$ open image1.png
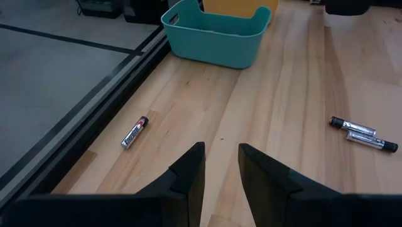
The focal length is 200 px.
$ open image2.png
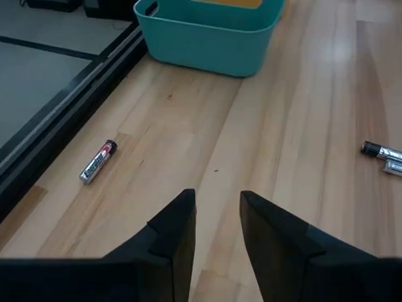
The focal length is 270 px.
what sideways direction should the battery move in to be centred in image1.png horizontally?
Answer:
right
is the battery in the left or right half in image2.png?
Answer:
left
